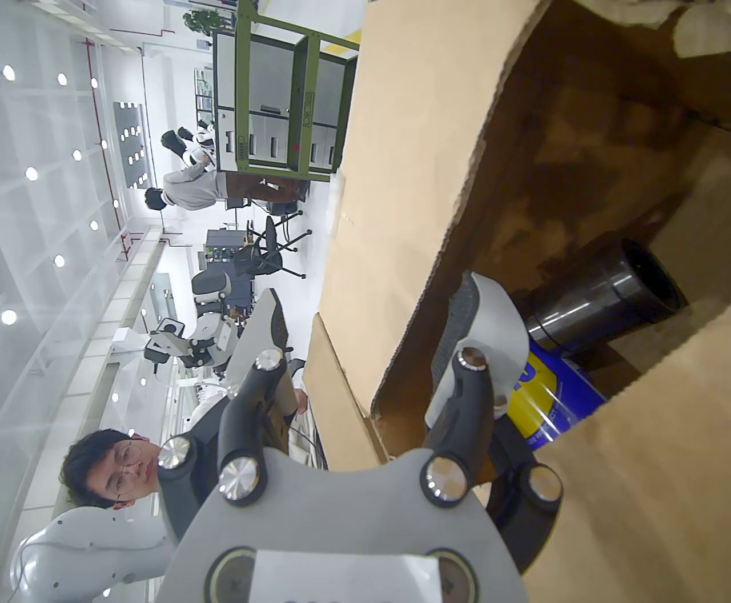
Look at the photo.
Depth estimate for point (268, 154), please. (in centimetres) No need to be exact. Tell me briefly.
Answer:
Approximately 159 centimeters.
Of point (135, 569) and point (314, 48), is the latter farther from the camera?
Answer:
yes
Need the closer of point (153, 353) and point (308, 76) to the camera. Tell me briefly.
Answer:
Point (153, 353), it seems.
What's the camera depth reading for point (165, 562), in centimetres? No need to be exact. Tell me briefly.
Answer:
Somewhere near 36 centimeters.
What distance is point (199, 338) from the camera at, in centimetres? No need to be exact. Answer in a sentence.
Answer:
Its depth is about 37 centimeters.
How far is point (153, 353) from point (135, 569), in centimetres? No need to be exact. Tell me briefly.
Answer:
Somewhere around 30 centimeters.
